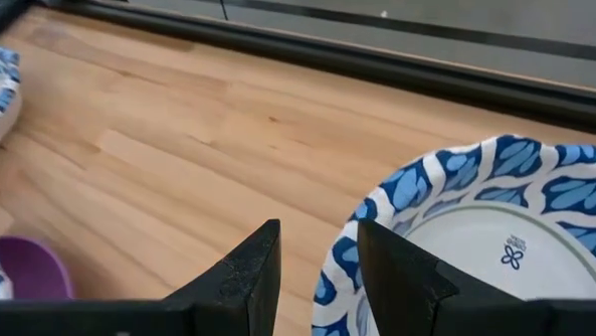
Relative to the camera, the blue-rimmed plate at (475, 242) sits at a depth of 148 mm.
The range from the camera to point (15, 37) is 470 mm.
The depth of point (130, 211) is 280 mm.
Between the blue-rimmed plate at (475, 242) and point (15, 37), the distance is 632 mm.
